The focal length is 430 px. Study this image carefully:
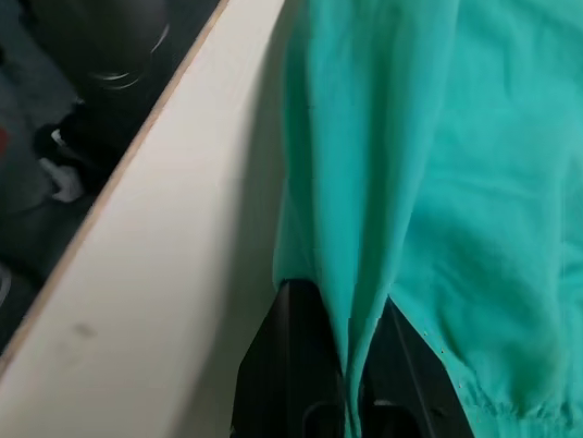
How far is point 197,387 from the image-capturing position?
0.09 meters

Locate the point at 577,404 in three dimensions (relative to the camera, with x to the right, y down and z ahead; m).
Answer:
(0.064, 0.042, 0.095)

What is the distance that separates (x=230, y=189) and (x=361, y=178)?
0.120 ft

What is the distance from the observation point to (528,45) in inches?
4.98

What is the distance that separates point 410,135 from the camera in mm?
88

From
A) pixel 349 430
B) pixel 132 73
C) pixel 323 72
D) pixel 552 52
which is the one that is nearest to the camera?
pixel 349 430

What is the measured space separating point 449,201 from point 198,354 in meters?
0.07

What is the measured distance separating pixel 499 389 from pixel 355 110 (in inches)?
2.65

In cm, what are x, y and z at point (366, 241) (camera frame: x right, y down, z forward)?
(1.3, 0.4, 7.6)

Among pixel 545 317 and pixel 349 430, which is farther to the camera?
pixel 545 317

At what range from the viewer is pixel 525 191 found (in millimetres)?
106

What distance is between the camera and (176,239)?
0.317 feet

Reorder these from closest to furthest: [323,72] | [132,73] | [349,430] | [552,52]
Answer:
[349,430], [323,72], [552,52], [132,73]

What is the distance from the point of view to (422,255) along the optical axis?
96mm

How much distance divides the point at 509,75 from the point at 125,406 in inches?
5.08

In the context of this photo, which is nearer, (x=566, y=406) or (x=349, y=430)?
(x=349, y=430)

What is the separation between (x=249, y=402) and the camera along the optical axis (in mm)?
61

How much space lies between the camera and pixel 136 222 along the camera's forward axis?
3.69 inches

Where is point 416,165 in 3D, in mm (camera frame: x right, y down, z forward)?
(25, -11, 87)

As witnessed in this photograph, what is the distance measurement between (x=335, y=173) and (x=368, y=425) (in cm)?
4.3

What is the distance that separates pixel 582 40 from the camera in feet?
0.44

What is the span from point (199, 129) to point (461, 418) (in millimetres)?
82

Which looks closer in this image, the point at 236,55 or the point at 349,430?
the point at 349,430
